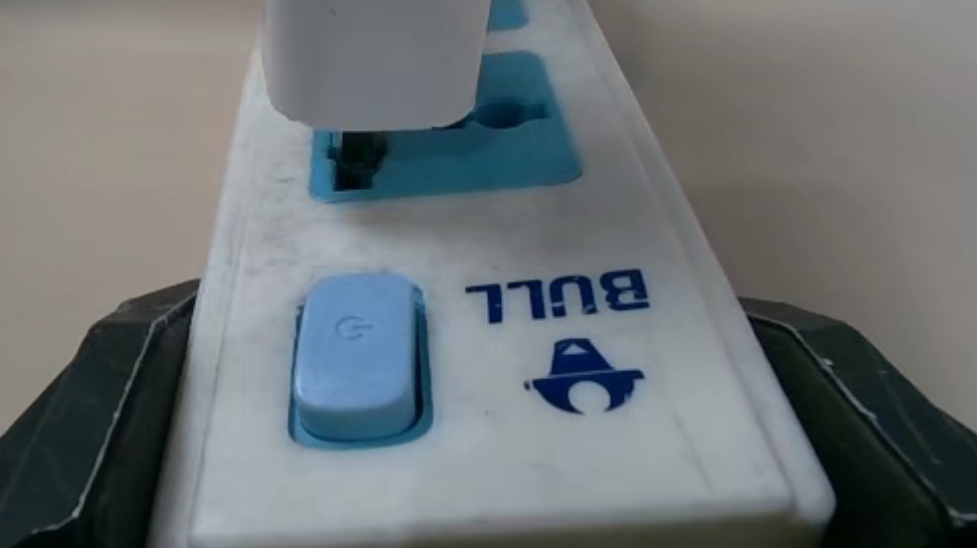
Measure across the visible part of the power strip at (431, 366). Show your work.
Physical size ≈ 5.9 cm
Opposite edges: (157, 504), (699, 233)
Size in pixels = √((699 - 157)² + (504 - 233)²) = 606 px
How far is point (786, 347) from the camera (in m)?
0.07
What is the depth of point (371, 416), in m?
0.07
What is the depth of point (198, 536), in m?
0.06
